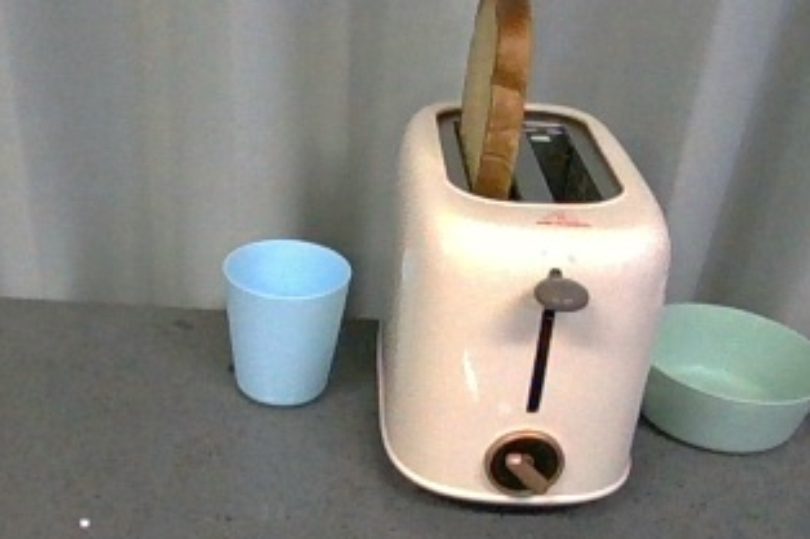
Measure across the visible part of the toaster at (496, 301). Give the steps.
True size: about 13.1 cm
Endpoints: (392, 289), (656, 320)
Size in pixels = sqrt((656 - 392)^2 + (320 - 289)^2) = 266 px
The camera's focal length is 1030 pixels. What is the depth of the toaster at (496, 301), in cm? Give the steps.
Distance from the camera = focal length * true size / size in pixels = 1030 * 13.1 / 266 = 50.7 cm
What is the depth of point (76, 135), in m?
0.706
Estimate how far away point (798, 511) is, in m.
0.566
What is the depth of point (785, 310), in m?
0.717
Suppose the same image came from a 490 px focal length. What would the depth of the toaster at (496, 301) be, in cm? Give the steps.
Distance from the camera = focal length * true size / size in pixels = 490 * 13.1 / 266 = 24.1 cm
